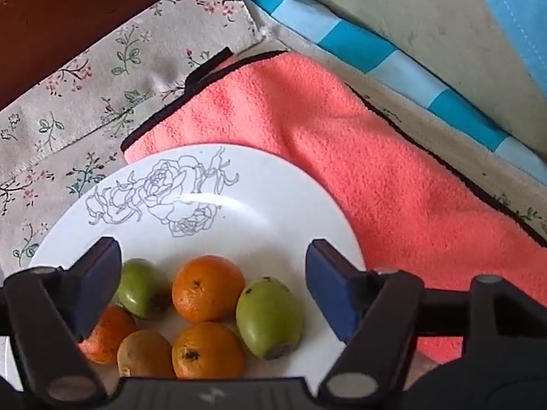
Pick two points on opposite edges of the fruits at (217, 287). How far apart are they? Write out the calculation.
Physical span ≈ 3.3 cm
Edge pixels: (171, 291), (244, 286)
Span in the image = √((244 − 171)² + (291 − 286)²) = 73 px
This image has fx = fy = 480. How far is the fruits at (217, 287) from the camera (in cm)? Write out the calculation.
Distance = focal length × physical span ÷ span in the image = 480 × 3.3 ÷ 73 = 21.7 cm
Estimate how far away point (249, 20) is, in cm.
38.4
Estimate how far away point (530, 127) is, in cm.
21.6
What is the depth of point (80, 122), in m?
0.374
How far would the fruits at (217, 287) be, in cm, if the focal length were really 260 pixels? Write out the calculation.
Distance = focal length × physical span ÷ span in the image = 260 × 3.3 ÷ 73 = 11.8 cm
